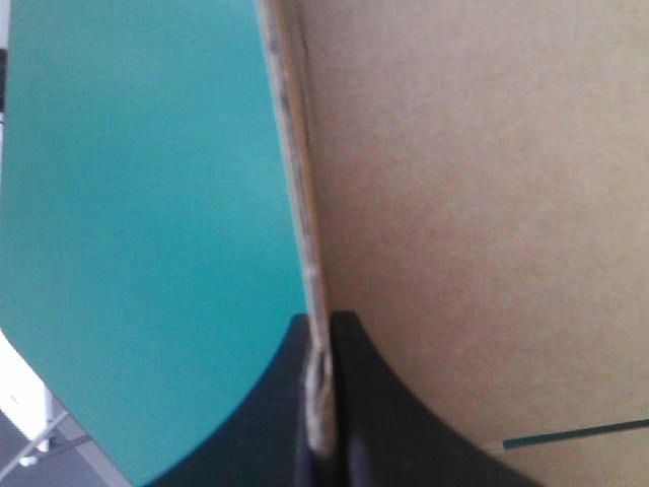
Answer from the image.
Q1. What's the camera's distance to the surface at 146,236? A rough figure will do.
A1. 0.39 m

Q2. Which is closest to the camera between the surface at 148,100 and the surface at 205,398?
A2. The surface at 148,100

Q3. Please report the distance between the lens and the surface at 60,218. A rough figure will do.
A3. 0.45 m

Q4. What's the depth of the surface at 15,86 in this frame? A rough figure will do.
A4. 0.44 m

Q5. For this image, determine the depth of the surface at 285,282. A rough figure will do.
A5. 0.32 m

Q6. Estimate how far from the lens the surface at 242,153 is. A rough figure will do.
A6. 0.31 m

